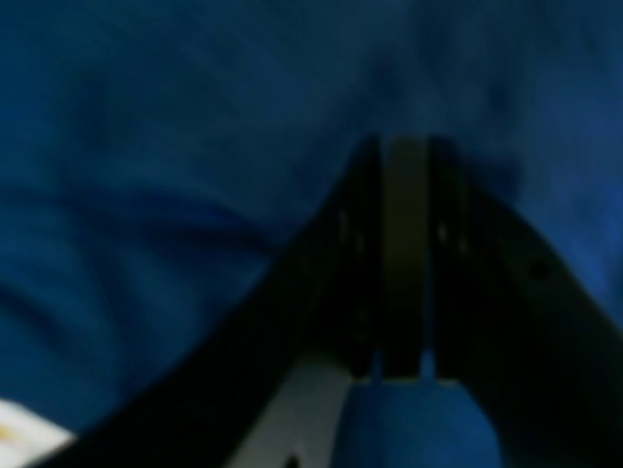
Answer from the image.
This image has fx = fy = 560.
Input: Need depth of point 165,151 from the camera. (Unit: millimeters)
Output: 172 mm
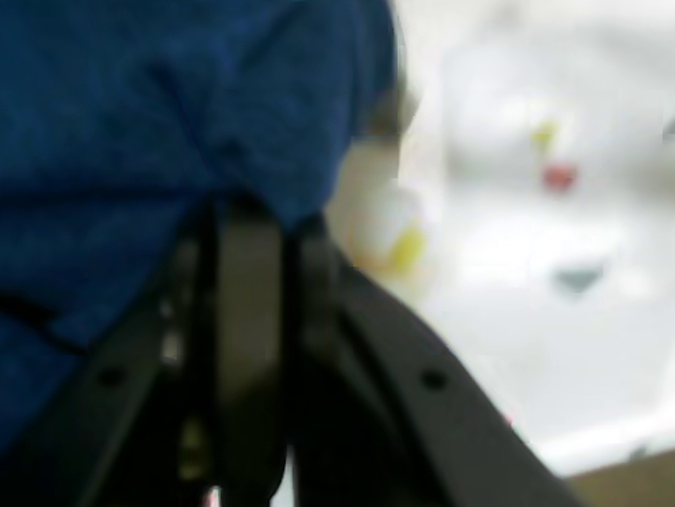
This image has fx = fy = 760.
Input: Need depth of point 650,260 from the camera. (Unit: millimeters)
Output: 139 mm
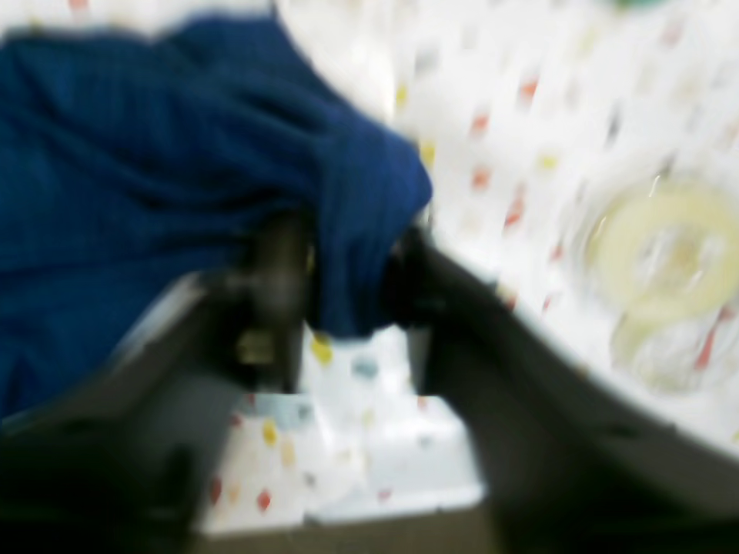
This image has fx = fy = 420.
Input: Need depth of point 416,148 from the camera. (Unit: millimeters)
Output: 190 mm
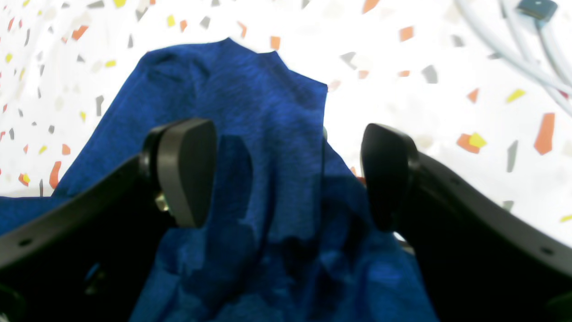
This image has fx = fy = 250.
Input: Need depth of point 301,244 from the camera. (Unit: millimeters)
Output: 114 mm
